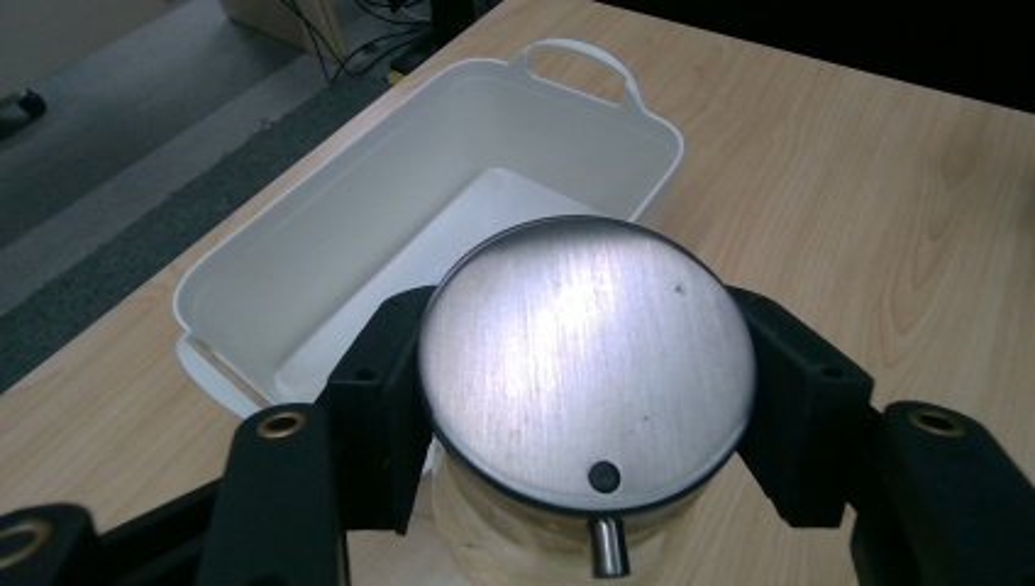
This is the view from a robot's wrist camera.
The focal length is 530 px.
What should the robot do to move the round brushed-metal lid located at (582, 372) to where the tub located at (403, 233) is? Give the distances along the camera's left/right, up/down and forward/back. Answer: Left by 9 cm / up by 6 cm / forward by 32 cm
Is the round brushed-metal lid narrow enough for the jaws at an opening of 2 cm? (yes/no) Answer: No
